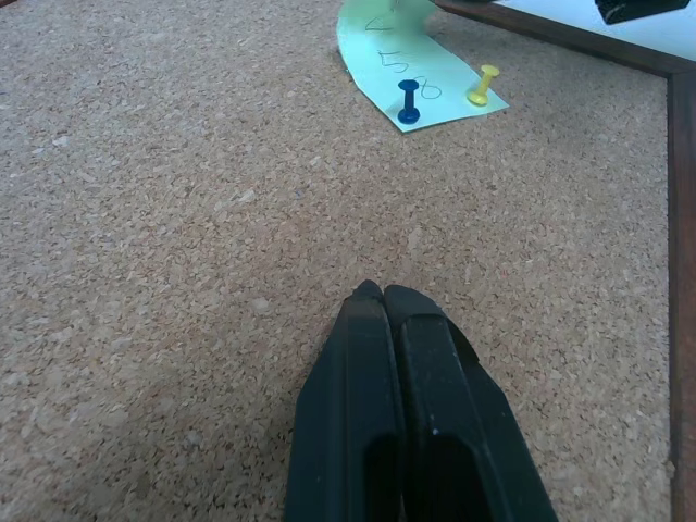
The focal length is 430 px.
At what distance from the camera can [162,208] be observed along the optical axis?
11.7 centimetres

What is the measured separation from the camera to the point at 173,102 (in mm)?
144

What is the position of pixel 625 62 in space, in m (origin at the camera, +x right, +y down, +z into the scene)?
(0.125, -0.091, 0.191)

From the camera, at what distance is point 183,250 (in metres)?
0.110

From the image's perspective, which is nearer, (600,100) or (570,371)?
(570,371)

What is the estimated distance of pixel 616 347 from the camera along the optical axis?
0.106 meters

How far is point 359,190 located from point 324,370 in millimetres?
68

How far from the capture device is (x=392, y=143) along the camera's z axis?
0.470ft

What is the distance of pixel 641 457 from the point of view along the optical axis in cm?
9.1

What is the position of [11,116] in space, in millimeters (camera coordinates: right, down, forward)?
(-106, -47, 133)

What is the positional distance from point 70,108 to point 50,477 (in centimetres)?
11.4

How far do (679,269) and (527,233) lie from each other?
44 mm

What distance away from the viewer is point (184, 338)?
3.80 inches

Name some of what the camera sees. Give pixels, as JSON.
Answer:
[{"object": "note", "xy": [419, 76]}]

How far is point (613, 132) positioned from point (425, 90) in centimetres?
7.3

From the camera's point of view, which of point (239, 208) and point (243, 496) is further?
point (239, 208)

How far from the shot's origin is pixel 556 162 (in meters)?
0.146

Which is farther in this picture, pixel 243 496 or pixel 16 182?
pixel 16 182
